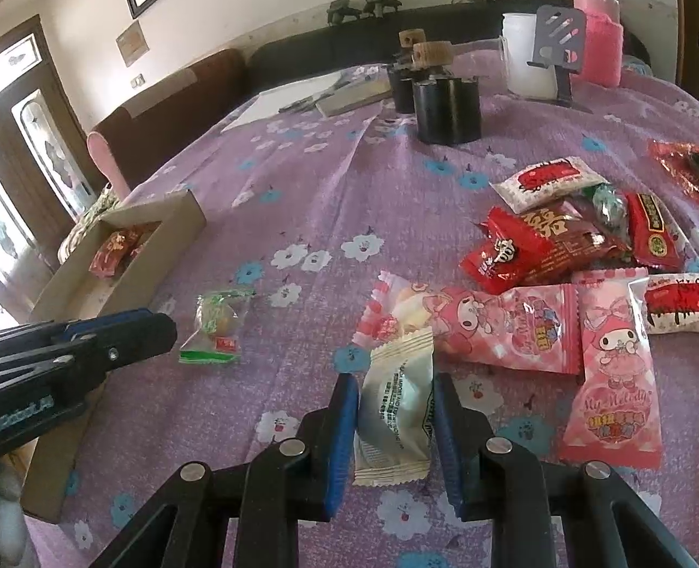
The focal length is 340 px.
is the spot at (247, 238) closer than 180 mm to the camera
no

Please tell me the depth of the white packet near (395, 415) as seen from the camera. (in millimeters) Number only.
109

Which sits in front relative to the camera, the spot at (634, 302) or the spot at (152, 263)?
spot at (634, 302)

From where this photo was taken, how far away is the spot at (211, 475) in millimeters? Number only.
69

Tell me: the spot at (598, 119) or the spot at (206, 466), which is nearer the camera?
spot at (206, 466)

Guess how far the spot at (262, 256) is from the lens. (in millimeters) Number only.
229

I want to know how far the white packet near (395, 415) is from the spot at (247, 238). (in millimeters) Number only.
188

